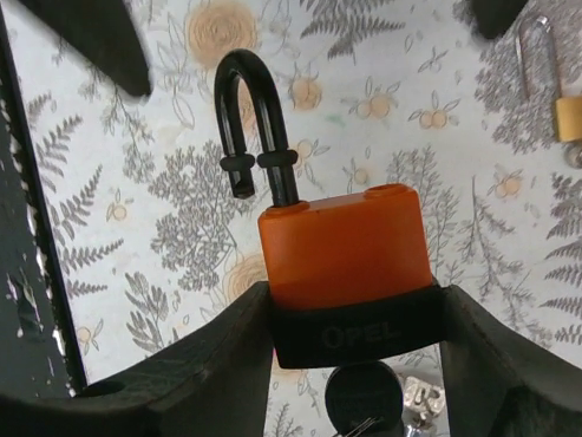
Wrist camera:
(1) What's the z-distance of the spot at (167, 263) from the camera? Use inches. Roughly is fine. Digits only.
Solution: 12
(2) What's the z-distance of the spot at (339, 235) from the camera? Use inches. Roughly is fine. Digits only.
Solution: 5
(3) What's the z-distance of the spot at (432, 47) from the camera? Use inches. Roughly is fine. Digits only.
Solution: 12
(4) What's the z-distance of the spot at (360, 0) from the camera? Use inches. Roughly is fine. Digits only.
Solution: 12
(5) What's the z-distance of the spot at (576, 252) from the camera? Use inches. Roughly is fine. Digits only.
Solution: 12
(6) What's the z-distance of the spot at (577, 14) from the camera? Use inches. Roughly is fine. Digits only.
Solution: 12
